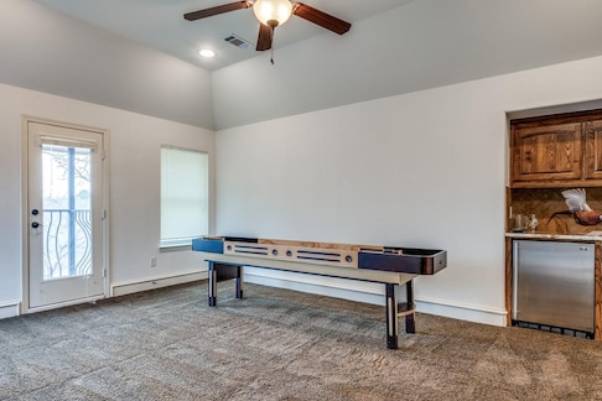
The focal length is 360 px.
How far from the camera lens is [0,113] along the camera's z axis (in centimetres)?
357

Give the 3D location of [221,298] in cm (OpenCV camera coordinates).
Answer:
(-104, 128, 451)

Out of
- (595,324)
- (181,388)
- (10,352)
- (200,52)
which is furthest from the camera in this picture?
(200,52)

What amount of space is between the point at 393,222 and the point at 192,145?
329 cm

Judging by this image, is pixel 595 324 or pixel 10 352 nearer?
pixel 10 352

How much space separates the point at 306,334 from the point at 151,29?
3.55 meters

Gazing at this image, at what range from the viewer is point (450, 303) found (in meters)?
3.92

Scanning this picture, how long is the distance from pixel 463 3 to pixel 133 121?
13.3 ft

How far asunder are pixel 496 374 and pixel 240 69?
4.39 meters

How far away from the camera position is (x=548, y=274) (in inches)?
139

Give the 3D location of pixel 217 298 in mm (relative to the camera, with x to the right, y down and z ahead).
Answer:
(-1084, 1268, 4479)

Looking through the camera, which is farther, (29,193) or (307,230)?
(307,230)

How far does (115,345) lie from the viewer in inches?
114

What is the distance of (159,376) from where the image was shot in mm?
2390

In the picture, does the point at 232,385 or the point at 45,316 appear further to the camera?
the point at 45,316

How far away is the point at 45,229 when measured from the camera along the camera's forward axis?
390 centimetres

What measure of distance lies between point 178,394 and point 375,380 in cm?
131

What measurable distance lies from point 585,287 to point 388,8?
3.14m

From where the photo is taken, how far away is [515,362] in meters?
2.80

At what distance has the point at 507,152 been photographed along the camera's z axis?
3776mm

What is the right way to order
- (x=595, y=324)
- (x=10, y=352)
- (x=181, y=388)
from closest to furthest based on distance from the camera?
(x=181, y=388) < (x=10, y=352) < (x=595, y=324)

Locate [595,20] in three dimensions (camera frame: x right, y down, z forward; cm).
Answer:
(238, -146, 315)

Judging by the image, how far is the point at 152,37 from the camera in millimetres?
4008
